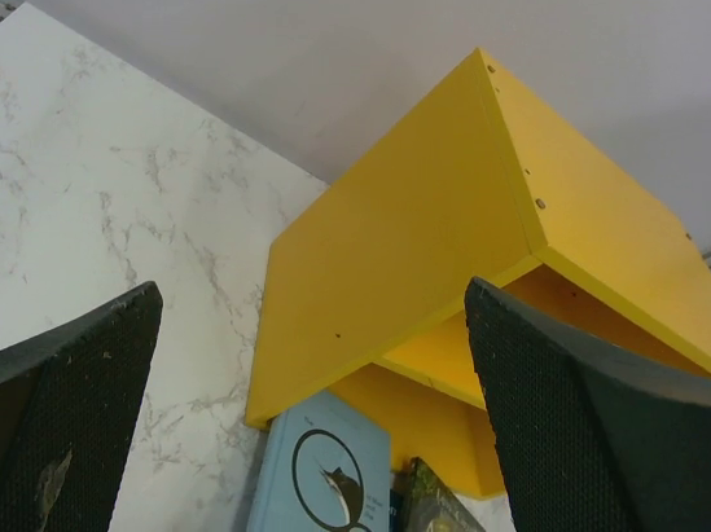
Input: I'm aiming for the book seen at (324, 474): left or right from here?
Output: Right.
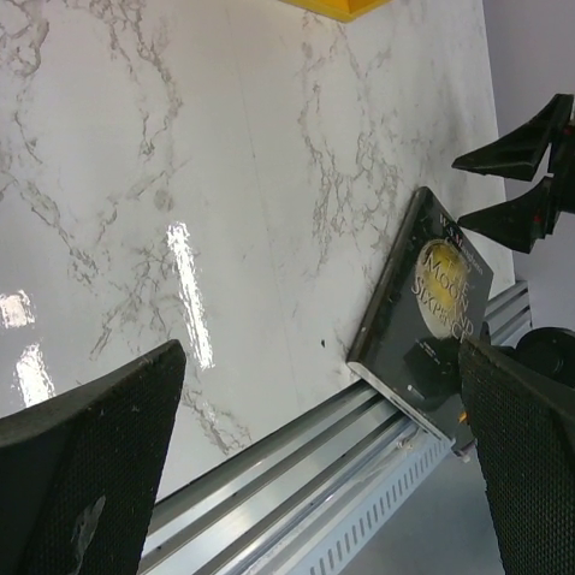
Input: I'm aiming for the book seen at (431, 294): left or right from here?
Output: Right.
